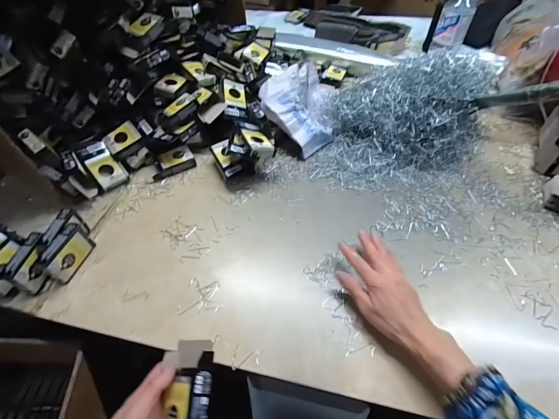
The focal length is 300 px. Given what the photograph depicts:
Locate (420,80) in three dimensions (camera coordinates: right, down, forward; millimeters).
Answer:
(260, -238, 551)

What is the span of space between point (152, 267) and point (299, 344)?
0.822ft

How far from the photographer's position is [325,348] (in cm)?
38.1

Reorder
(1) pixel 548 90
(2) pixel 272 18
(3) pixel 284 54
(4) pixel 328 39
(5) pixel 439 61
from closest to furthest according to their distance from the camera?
(1) pixel 548 90 → (5) pixel 439 61 → (3) pixel 284 54 → (4) pixel 328 39 → (2) pixel 272 18

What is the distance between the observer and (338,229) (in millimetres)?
506

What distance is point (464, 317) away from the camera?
409mm

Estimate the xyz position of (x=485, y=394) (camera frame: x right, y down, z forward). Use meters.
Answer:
(0.194, 0.174, 0.282)

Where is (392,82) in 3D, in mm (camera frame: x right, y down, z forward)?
(213, -239, 562)

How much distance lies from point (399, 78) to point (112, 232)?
0.588 m

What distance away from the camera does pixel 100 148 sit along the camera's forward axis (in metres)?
0.577

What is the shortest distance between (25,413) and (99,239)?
349mm

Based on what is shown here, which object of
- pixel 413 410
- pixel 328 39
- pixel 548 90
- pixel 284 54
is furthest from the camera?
pixel 328 39

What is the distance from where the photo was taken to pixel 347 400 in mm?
354

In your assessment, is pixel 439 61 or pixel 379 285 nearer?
pixel 379 285

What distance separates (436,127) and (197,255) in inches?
18.94

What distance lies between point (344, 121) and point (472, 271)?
0.355 metres

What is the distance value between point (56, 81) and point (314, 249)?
514 mm

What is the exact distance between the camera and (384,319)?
0.365 m

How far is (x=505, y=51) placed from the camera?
29.79 inches

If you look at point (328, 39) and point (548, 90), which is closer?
point (548, 90)

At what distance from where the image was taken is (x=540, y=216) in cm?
50.1

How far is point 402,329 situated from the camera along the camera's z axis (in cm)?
35.4

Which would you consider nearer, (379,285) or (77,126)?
(379,285)
